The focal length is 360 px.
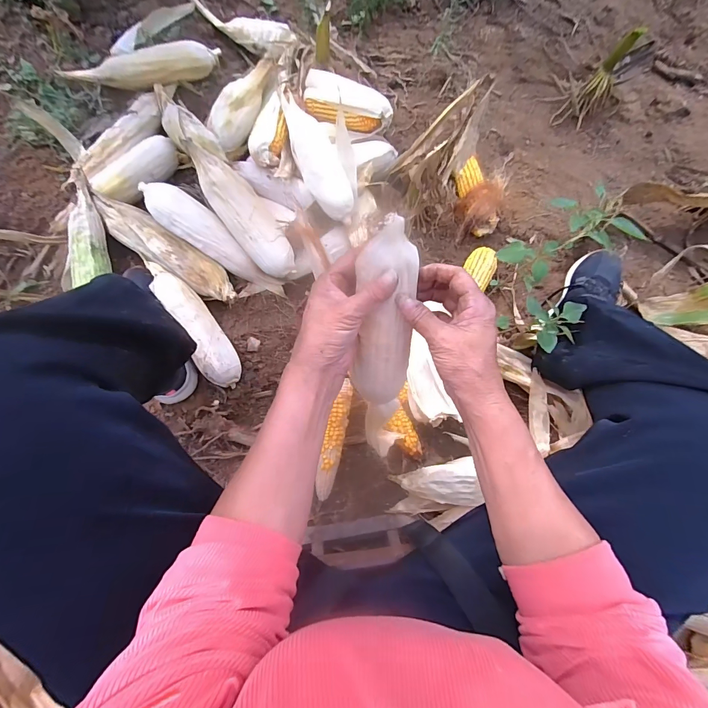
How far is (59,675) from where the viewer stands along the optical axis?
0.261m

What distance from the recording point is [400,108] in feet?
2.720

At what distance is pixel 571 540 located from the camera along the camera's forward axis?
11.13 inches

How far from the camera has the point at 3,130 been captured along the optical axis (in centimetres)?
71.7

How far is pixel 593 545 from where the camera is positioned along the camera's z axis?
285mm

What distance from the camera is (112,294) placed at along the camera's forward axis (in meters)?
0.445

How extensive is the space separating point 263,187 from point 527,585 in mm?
687

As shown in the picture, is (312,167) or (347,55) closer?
(312,167)

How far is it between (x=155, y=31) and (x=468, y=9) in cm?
73.0

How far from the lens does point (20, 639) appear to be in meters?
0.249

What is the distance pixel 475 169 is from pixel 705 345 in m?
0.504

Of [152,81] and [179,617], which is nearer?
[179,617]

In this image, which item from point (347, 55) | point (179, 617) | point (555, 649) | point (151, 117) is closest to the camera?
point (179, 617)

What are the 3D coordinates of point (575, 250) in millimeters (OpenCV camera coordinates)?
(459, -216, 757)

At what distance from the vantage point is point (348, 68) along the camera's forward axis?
83.2cm

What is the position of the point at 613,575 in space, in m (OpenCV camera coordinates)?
(0.197, 0.168, 0.277)

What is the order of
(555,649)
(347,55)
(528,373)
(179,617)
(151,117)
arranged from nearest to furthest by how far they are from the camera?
(179,617) < (555,649) < (528,373) < (151,117) < (347,55)

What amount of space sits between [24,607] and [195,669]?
0.503 ft

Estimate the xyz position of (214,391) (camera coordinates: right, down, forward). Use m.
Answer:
(-0.240, 0.065, 0.628)

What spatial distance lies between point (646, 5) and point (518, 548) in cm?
128.9

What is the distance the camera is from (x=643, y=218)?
2.580 feet

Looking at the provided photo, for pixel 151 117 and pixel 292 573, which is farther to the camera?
pixel 151 117

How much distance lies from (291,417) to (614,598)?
27.7 cm
